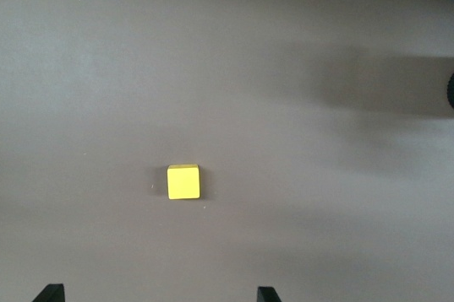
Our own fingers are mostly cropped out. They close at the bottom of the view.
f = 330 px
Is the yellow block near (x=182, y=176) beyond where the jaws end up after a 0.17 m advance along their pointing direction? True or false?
True
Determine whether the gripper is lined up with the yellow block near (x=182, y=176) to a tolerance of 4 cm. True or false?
True
